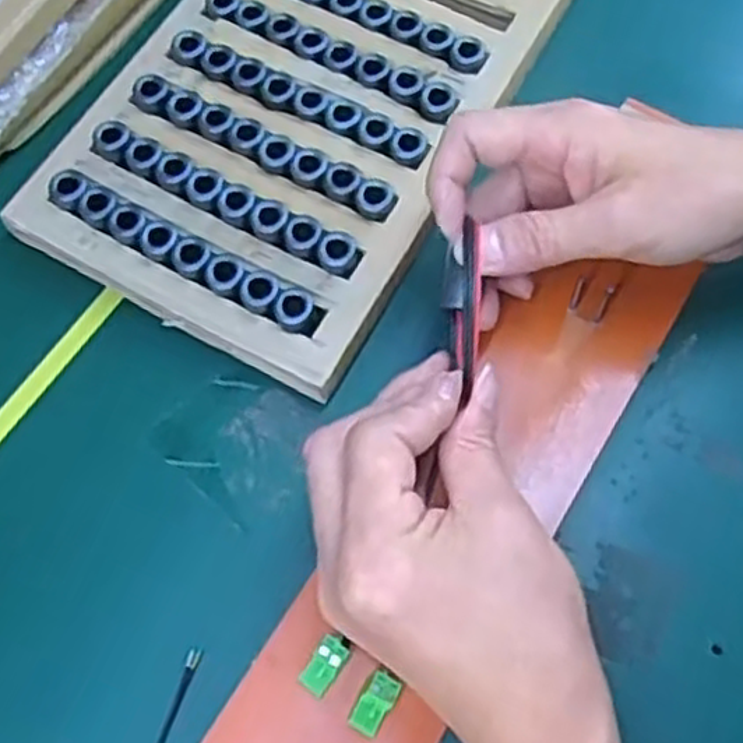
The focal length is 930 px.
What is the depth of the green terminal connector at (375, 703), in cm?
33.8
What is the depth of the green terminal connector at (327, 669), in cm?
34.4
